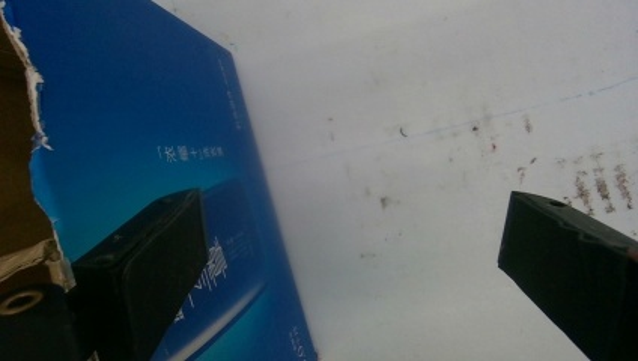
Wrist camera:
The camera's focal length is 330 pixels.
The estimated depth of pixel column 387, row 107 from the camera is 9 inches.
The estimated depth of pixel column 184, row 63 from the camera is 7 inches.
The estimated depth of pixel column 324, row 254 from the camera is 10 inches.
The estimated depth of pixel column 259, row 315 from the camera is 7 inches.
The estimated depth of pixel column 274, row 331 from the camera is 8 inches.
